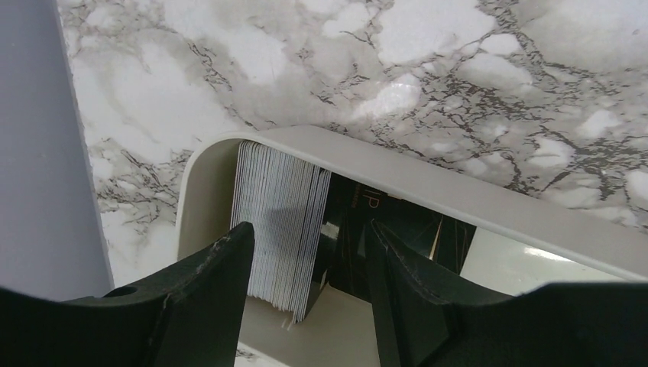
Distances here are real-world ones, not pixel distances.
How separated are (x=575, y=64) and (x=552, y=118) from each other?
26 millimetres

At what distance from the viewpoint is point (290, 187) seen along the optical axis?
0.157m

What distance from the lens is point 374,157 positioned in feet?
0.520

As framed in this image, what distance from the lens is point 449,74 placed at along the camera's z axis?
0.574 feet

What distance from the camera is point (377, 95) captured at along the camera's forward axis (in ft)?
0.619

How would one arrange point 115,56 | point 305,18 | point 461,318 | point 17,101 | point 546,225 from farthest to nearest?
point 17,101 > point 115,56 > point 305,18 > point 546,225 > point 461,318

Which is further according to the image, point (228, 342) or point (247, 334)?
point (247, 334)

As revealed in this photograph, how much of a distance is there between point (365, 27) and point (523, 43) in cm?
8.0

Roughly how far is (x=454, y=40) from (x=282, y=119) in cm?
10.7

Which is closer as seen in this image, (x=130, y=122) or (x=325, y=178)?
(x=325, y=178)

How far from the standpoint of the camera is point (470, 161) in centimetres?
18.2

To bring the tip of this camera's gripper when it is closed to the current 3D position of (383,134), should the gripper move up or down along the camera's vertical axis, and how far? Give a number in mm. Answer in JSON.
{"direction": "up", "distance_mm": 50}

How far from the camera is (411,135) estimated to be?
0.618 feet

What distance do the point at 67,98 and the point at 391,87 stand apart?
0.943 feet

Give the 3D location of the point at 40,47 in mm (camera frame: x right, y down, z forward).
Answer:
(-237, -115, 271)

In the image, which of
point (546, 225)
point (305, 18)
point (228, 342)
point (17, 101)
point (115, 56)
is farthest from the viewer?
point (17, 101)

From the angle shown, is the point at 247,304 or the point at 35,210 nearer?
the point at 247,304

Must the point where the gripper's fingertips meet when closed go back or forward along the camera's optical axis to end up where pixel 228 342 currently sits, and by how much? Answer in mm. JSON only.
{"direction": "back", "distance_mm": 44}

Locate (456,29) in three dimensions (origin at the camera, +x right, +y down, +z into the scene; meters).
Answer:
(0.067, -0.081, 0.169)

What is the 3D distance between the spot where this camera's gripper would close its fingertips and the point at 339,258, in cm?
6.4

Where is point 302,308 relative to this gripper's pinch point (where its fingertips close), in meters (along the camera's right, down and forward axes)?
(-0.006, 0.044, 0.023)

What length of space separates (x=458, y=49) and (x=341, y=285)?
0.498 feet

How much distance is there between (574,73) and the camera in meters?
0.158

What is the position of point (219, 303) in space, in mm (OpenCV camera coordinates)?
(-31, 34, 97)

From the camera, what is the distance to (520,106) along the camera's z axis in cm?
16.9

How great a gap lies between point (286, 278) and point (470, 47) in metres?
0.152

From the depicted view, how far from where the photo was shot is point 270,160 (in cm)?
15.5
